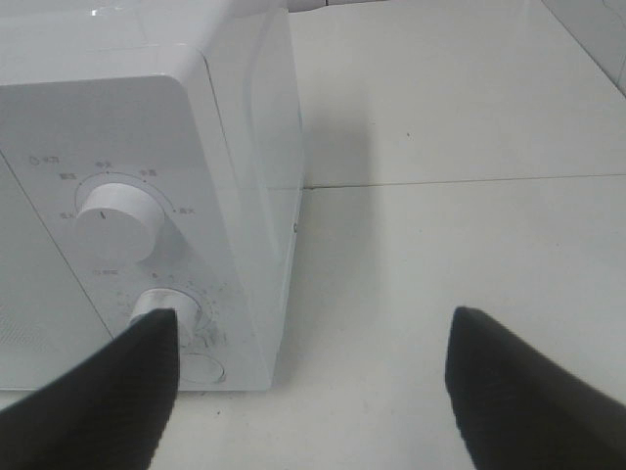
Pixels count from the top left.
For alignment with the round button @ (120, 219), what lateral step should the arm take?
A) 8 cm to the left B) 8 cm to the right
A
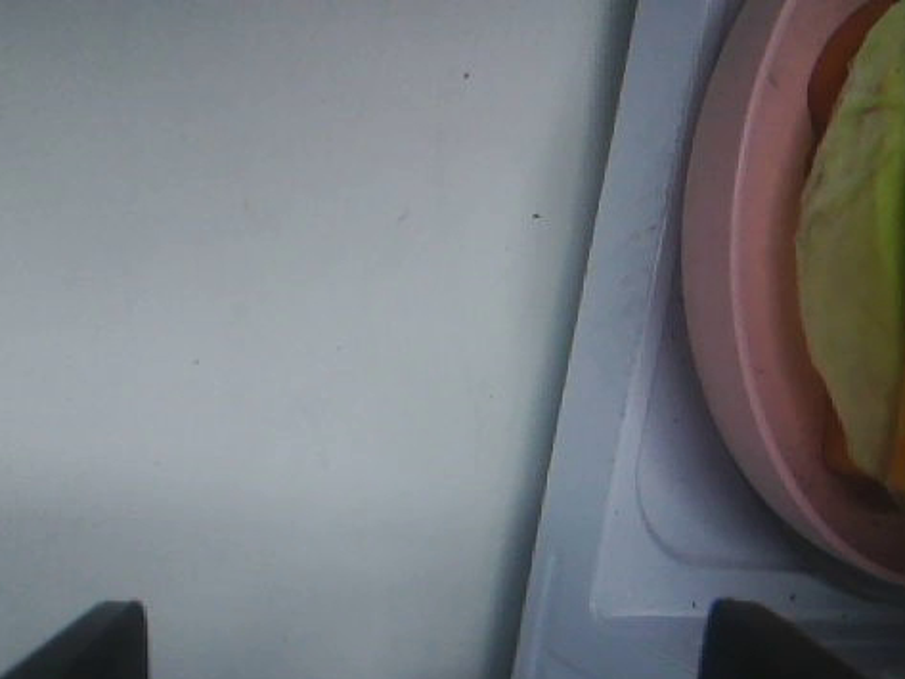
For alignment with the pink plate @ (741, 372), what lateral step should the arm take?
A) 8 cm to the left B) 8 cm to the right
B
